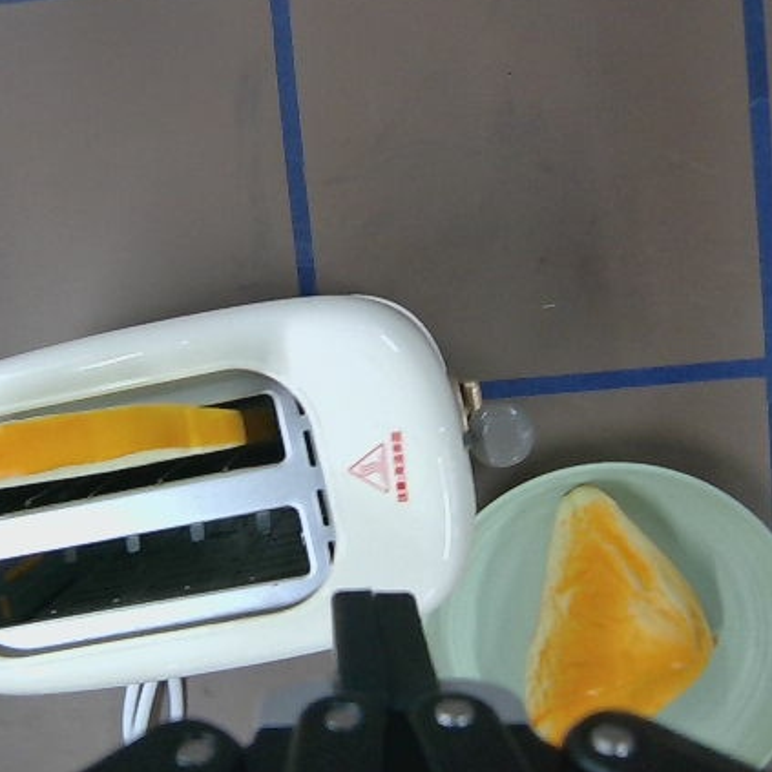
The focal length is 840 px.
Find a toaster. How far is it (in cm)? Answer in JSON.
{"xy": [77, 579], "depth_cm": 35.0}
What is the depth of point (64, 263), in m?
0.47
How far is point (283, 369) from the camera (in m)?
0.30
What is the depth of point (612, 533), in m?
0.42
